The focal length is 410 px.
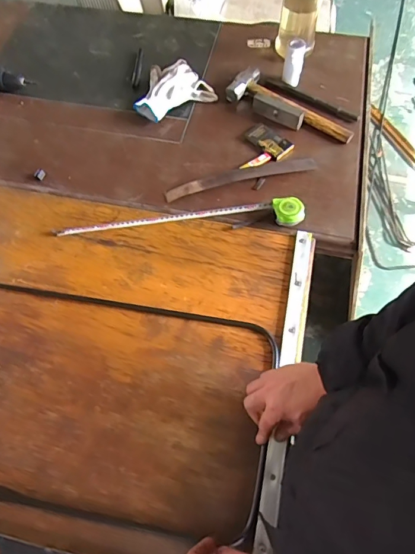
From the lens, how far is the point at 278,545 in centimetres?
40.7

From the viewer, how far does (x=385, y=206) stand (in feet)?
5.744

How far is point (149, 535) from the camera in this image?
1.924ft

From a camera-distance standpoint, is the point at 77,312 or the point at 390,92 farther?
the point at 390,92

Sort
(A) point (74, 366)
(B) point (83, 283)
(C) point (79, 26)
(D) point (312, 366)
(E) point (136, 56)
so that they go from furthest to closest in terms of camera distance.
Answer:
(C) point (79, 26) > (E) point (136, 56) > (B) point (83, 283) > (A) point (74, 366) > (D) point (312, 366)

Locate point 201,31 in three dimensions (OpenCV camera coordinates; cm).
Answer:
(-1.6, -69.1, 115.4)

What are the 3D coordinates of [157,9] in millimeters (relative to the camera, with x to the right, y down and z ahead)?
(-173, -934, 1431)

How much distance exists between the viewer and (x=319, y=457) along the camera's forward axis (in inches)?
13.85

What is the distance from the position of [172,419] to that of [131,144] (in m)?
0.609

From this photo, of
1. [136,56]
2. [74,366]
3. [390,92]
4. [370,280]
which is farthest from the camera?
[390,92]

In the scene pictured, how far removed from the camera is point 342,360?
0.525 m

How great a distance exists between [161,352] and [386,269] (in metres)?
1.196

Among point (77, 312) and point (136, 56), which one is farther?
point (136, 56)

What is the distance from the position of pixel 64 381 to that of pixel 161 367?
0.164 meters

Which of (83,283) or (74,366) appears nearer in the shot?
(74,366)

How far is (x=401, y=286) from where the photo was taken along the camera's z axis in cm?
157.2

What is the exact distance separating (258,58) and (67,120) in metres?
0.515

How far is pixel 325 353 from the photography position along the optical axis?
0.538 meters

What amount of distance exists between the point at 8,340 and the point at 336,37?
107.2 cm

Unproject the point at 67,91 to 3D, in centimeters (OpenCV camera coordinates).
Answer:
(-35.8, -47.3, 104.7)

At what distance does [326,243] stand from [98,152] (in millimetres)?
538

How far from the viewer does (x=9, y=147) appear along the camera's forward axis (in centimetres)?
94.0

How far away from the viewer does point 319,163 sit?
88.7 centimetres
